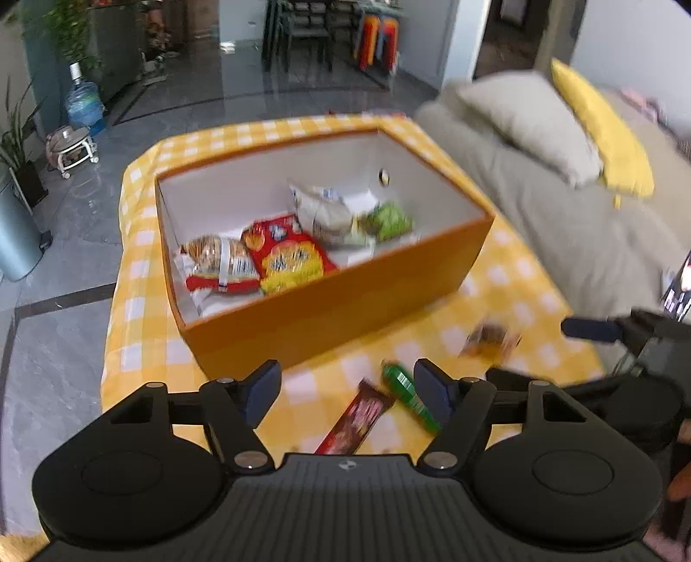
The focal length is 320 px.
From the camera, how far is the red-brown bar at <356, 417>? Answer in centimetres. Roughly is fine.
26
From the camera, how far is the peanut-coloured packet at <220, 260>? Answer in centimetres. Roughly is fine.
30
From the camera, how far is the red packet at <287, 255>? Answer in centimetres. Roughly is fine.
35
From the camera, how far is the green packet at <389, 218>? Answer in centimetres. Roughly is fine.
39
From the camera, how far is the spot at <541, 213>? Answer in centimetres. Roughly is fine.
59
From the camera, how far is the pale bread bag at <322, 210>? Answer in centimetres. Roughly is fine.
34
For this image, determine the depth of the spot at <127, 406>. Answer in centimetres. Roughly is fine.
7
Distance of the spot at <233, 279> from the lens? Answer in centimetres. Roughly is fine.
31
